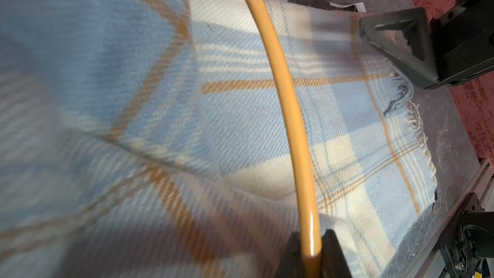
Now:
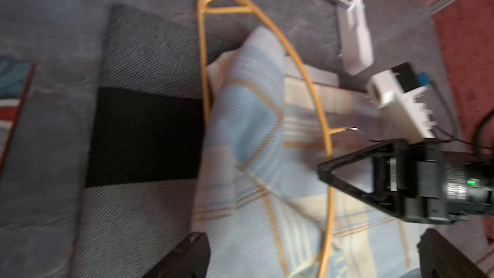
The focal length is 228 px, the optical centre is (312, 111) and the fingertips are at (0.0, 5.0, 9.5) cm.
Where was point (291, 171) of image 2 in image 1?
[225, 124]
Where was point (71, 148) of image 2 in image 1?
out of view
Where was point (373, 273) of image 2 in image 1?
[382, 235]
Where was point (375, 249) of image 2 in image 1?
[379, 204]
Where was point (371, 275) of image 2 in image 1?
[381, 238]
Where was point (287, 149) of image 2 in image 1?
[214, 93]
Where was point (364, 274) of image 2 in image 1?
[373, 241]
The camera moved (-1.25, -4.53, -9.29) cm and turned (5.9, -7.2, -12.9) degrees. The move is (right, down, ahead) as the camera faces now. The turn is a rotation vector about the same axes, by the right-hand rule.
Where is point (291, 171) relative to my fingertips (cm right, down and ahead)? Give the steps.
In image 1: (225, 124)
Lens distortion: small, but non-square pixels can throw off triangulation
Depth by eye ≈ 25.2 cm
Right of the camera ≈ -2.4 cm
Down from the camera ≈ 6.2 cm
From the fingertips = (right, down, depth) - fingertips = (-2.4, 6.2, 25.2) - (0.0, 5.0, 9.5) = (-2.4, 1.2, 15.7) cm
Would the fingertips close on that exact spot? no
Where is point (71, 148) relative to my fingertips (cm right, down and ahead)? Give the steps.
In image 1: out of view, so can't triangulate
Depth by eye ≈ 17.4 cm
Right of the camera ≈ -18.5 cm
Down from the camera ≈ 2.6 cm
From the fingertips = (right, down, depth) - fingertips = (-18.5, 2.6, 17.4) - (0.0, 5.0, 9.5) = (-18.5, -2.4, 7.9) cm
Would the fingertips close on that exact spot? no
